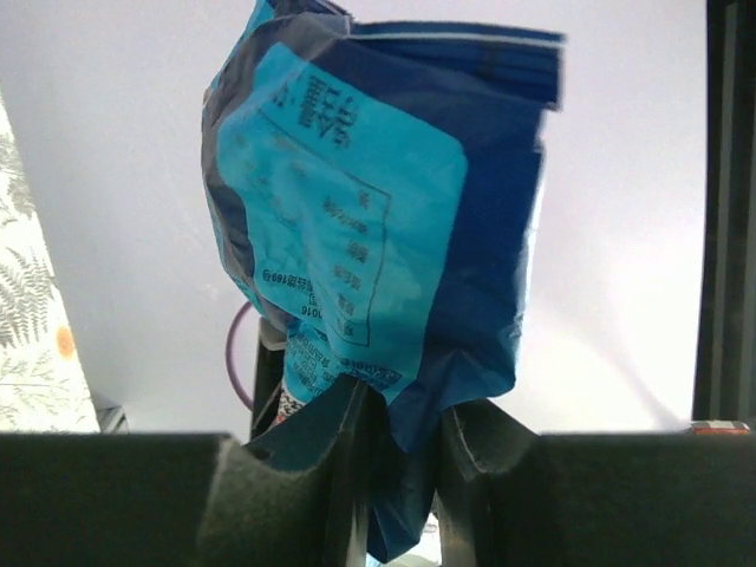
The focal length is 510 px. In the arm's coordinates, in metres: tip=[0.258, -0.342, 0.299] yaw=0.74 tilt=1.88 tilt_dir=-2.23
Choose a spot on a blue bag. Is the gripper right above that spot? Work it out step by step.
Blue bag: pixel (373, 118)
Spot straight below the gripper: (294, 379)
Offset right in the picture ≈ 0.011 m
Offset up in the picture ≈ -0.076 m, after correcting for the viewing angle (in raw pixels, the point is above the landing spot)
Picture right, in the arm's axes = (cos(yaw), sin(yaw)) = (cos(0.74), sin(0.74)) = (0.738, 0.674)
Picture up, in the arm's axes = (-sin(yaw), cos(yaw)) = (-0.674, 0.738)
Move = offset right * picture right + offset up * picture up = 0.011 * (0.738, 0.674) + (-0.076) * (-0.674, 0.738) = (0.059, -0.049) m
Target = tip + move = (0.258, -0.342) + (0.059, -0.049) = (0.317, -0.391) m
Length of the move = sqrt(0.059^2 + (-0.049)^2) = 0.077 m
Lined up (within 0.02 m)? 0.077 >= 0.02, so no
